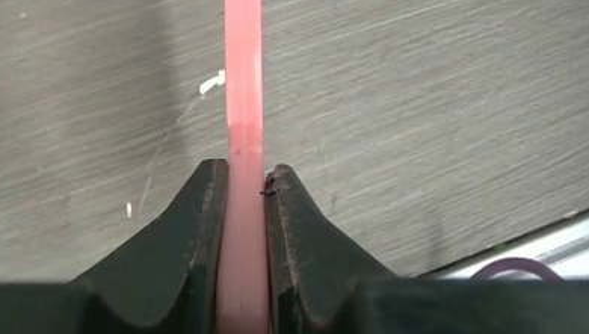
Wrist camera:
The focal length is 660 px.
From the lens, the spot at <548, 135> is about 16.8 inches away.
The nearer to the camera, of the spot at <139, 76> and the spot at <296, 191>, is the spot at <296, 191>.
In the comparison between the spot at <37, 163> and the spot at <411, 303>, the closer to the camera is the spot at <411, 303>.
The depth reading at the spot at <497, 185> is 16.6 inches.
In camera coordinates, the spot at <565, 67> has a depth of 16.8 inches.
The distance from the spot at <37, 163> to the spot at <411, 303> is 13.8 inches.
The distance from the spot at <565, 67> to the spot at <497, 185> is 3.5 inches.
